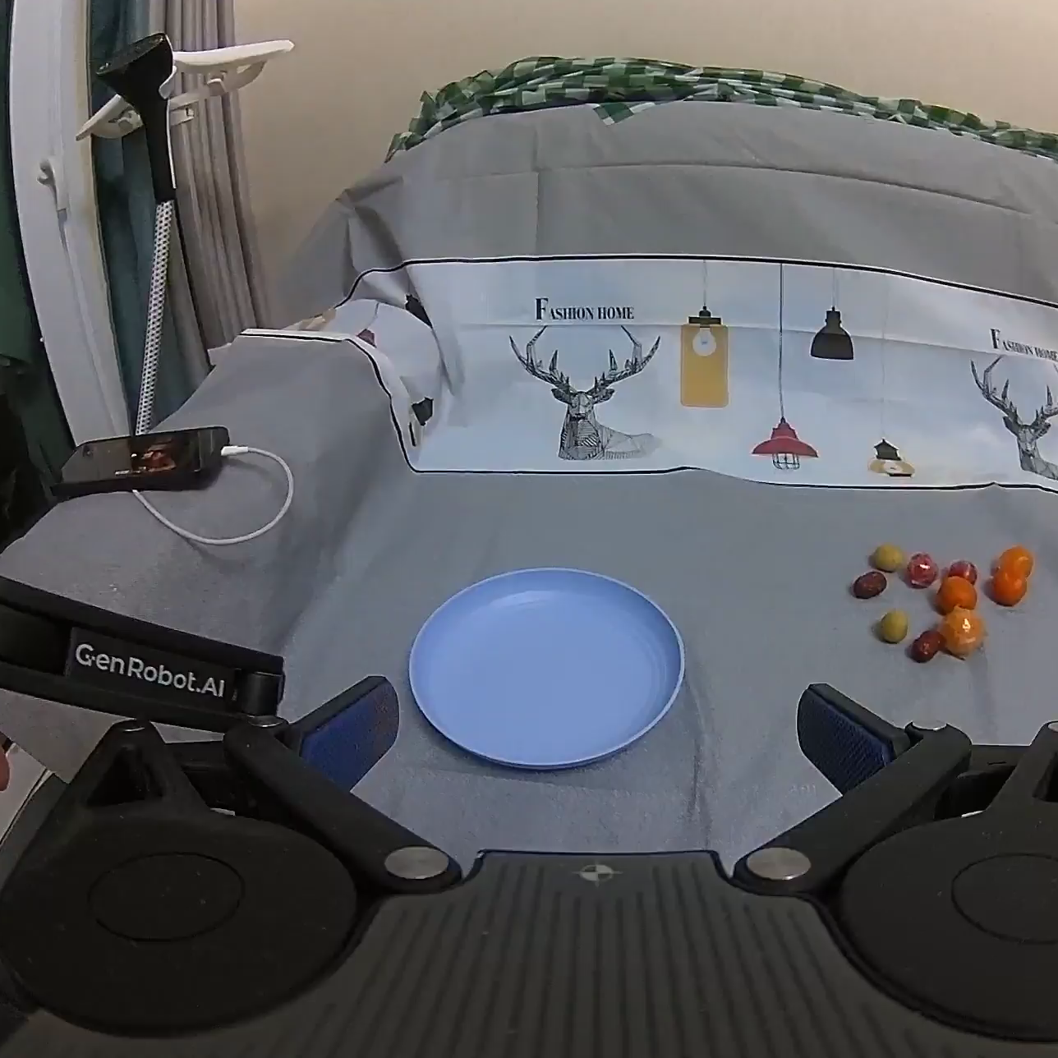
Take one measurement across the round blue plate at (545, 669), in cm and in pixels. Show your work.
Real span ≈ 19.9 cm
Edge pixels: (408, 669), (683, 669)
Span in the image = 683 - 408 = 275 px
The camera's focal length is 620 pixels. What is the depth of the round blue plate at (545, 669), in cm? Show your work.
Distance from the camera = focal length · real span / span in the image = 620 · 19.9 / 275 = 44.9 cm
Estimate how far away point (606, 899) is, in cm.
5.3
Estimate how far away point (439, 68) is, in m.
0.749
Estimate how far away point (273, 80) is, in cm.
76.7
